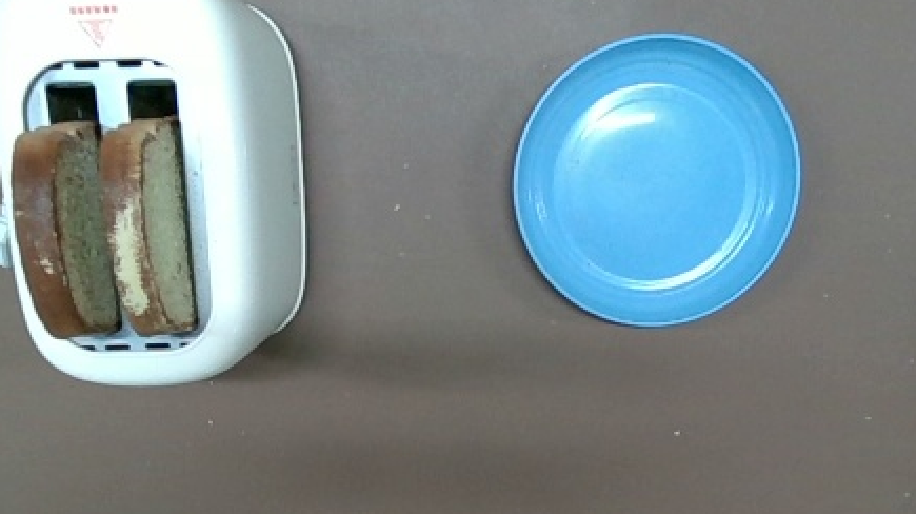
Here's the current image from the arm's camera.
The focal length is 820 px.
If the camera swivels sideways, in which direction, left or right, does the blue plate at pixel [655, 173] get centred before it is lost?
(A) right
(B) left
Answer:
(A) right
Turned upside down by a half turn, would the image show the blue plate at pixel [655, 173] in its left half?
(A) no
(B) yes
Answer:
(B) yes
